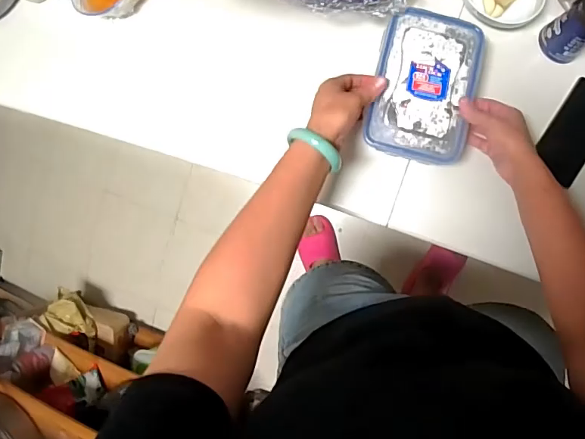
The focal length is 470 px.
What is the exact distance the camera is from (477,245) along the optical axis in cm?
61.0

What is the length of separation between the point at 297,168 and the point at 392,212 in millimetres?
217

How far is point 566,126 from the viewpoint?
0.804m

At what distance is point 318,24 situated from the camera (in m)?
0.631

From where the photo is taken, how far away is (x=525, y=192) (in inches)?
18.07

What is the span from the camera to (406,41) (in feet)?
1.788

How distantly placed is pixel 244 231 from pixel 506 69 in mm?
471

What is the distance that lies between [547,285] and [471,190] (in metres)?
0.221

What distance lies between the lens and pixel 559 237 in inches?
16.12

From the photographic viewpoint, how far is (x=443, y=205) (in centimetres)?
61.3

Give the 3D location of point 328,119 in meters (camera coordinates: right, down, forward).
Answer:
(0.036, -0.106, 0.484)

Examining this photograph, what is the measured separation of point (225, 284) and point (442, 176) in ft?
1.185

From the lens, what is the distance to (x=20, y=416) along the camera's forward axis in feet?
2.805

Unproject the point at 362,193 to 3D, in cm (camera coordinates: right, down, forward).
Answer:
(9.6, -3.5, 63.2)

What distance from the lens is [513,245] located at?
0.599m

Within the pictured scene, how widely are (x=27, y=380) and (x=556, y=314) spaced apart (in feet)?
3.905

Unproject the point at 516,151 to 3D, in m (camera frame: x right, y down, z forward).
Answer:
(0.243, -0.079, 0.466)
